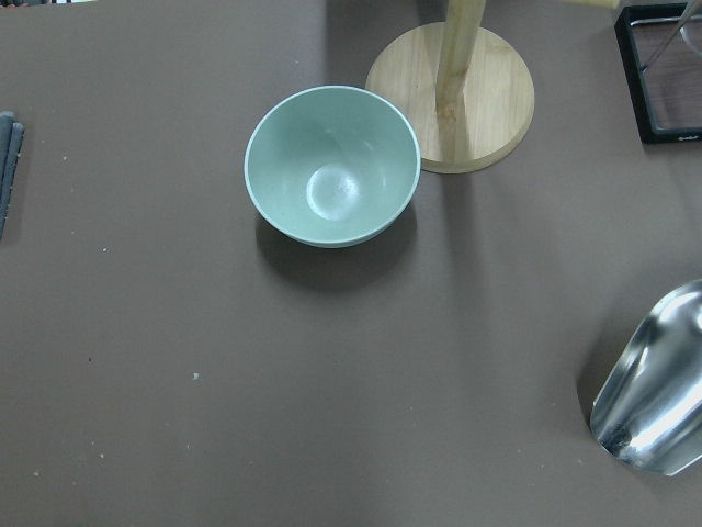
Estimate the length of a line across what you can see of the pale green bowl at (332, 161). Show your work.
Actual size ≈ 13.3 cm
Edges: (272, 225), (392, 106)
Size in pixels = √((392 - 272)² + (225 - 106)²) = 169 px
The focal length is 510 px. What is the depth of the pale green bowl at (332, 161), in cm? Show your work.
Depth = focal length · actual size / size in pixels = 510 · 13.3 / 169 = 40.1 cm
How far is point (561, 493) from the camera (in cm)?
36.2
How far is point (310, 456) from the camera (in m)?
0.378
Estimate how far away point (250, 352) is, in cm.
40.2
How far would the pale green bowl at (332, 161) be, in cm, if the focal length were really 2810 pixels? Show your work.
Depth = focal length · actual size / size in pixels = 2810 · 13.3 / 169 = 221.1 cm
